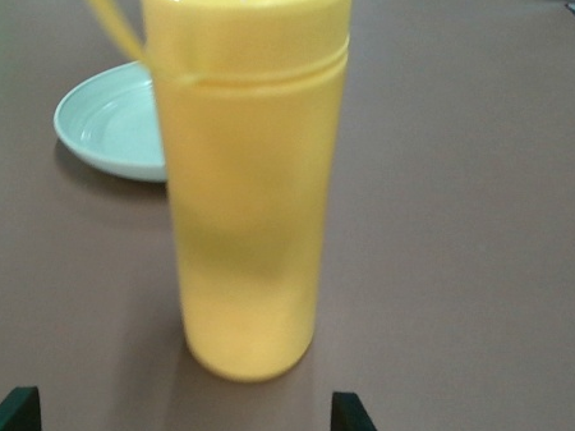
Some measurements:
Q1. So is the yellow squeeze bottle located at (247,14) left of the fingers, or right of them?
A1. right

